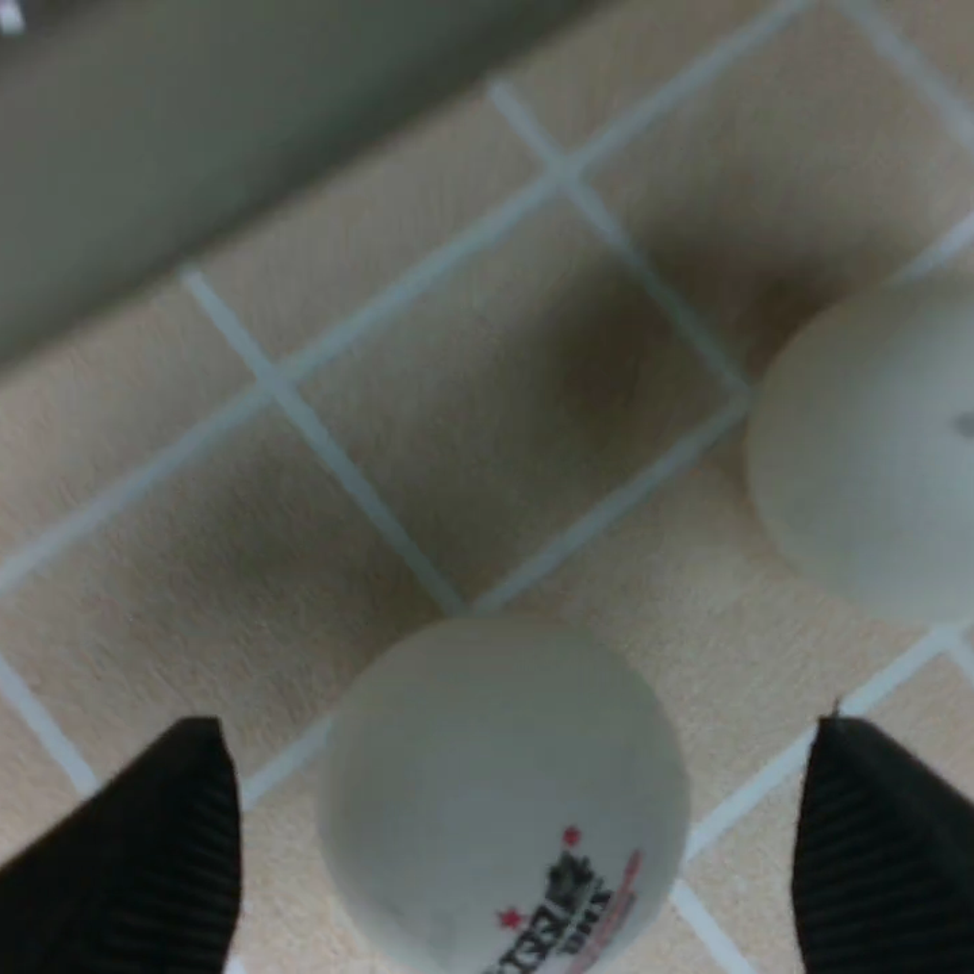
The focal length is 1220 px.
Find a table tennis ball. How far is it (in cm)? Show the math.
Position in the image: (506, 782)
Edge pixels: (319, 796), (687, 796)
Apparent size = 687 - 319 = 368 px
Real size ≈ 3.8 cm
Distance from the camera = focal length × real size / apparent size = 1220 × 3.8 / 368 = 12.6 cm
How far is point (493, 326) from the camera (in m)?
0.16
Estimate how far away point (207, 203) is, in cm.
7.2
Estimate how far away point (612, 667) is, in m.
0.13
